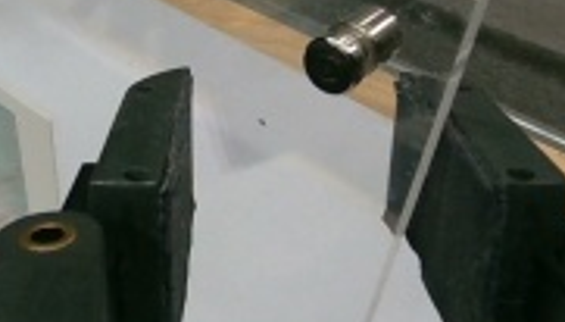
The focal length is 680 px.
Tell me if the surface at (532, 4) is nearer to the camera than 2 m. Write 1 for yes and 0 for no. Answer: 1
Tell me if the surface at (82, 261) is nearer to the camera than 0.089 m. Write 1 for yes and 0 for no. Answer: 1
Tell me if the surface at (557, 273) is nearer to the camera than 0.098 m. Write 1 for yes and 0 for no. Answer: 1
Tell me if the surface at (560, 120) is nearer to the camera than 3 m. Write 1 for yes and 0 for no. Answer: 1
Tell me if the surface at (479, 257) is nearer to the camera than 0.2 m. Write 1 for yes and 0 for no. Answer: 1
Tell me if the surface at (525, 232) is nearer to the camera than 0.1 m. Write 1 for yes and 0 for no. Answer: 1
